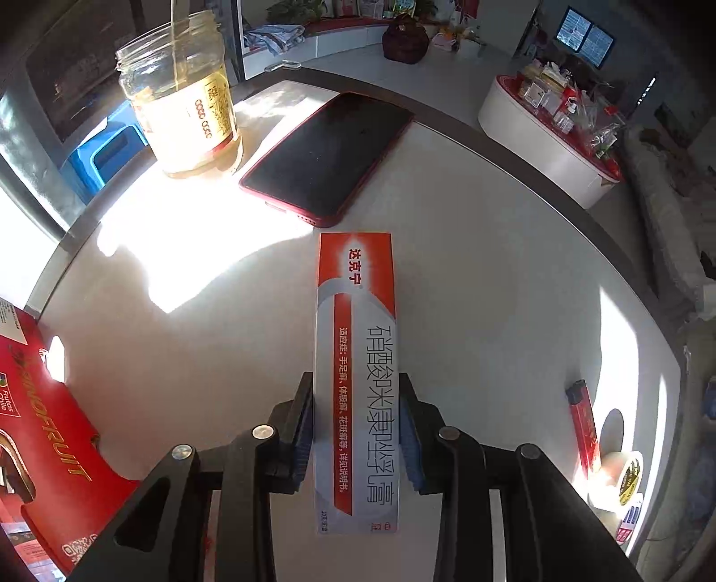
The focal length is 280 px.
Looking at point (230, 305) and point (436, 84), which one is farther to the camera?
point (436, 84)

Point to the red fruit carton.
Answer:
(49, 425)

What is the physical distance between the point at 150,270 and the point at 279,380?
10.2cm

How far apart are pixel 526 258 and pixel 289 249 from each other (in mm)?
152

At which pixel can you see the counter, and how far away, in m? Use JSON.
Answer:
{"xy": [469, 278], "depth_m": 0.145}

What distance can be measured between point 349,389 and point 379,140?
167 millimetres

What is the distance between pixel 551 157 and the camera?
753mm

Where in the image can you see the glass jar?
[179, 102]

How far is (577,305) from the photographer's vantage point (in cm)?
15.0

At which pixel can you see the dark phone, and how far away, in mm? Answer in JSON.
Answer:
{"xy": [326, 156], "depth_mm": 156}

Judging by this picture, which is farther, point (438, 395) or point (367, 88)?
point (367, 88)

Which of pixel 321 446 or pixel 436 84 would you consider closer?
pixel 321 446

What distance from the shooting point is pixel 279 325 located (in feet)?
0.414

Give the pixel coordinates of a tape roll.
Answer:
[622, 478]

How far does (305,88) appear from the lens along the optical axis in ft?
0.675

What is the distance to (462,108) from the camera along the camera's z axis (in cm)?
120.8

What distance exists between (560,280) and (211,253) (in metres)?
0.227

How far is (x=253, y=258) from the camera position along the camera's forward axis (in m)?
0.136

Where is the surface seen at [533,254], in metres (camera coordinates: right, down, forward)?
(0.125, -0.038, 0.159)

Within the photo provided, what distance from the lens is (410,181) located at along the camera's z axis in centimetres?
16.7

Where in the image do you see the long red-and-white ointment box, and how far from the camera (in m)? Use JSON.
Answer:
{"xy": [356, 358], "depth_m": 0.092}

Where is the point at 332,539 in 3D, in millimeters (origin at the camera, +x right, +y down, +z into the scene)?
(-9, 106, 93)

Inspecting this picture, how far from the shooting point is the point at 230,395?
0.112 meters
